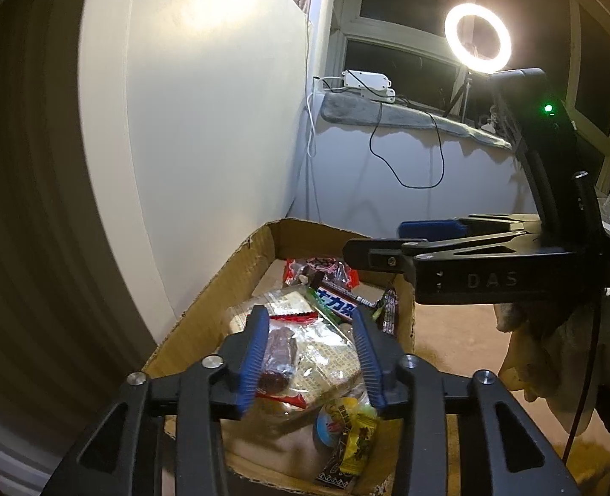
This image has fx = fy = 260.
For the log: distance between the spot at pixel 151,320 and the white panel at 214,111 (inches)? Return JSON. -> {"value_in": 7.6}
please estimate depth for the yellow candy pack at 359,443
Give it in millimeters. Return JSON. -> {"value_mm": 139}
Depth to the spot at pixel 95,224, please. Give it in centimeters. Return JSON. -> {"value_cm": 10.8}
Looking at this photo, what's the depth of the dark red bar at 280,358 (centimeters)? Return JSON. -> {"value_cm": 15.0}
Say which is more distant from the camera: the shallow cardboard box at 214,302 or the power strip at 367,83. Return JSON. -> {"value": "power strip"}
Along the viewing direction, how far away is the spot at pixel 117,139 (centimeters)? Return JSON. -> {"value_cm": 10.5}
